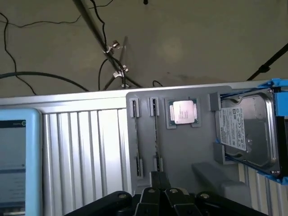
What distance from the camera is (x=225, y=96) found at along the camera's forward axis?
30.1cm

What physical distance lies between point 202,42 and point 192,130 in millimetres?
1085

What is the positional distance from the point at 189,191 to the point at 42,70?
1249 mm

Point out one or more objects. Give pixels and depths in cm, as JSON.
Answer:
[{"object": "blue-framed screen", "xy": [13, 162], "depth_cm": 30.9}, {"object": "ribbed metal table", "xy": [85, 149], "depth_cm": 34.4}, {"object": "hard drive", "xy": [247, 130], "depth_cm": 23.5}]

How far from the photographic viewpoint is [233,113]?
0.268 meters

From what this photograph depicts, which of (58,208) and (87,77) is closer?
(58,208)

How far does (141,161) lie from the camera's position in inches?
12.45

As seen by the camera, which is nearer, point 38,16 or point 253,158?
point 253,158

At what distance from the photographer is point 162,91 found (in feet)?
1.122

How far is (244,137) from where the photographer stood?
0.244 meters

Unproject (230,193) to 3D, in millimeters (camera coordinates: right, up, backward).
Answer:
(99, -95, -200)

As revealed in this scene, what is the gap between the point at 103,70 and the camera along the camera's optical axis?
3.972 feet

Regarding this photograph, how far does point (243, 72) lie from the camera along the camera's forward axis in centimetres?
122.9

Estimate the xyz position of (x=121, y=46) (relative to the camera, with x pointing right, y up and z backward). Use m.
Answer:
(-0.155, 0.439, -1.221)

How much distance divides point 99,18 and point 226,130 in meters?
1.241

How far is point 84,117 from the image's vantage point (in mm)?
347

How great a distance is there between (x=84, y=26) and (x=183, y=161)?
48.20 inches

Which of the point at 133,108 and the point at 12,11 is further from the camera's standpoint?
the point at 12,11
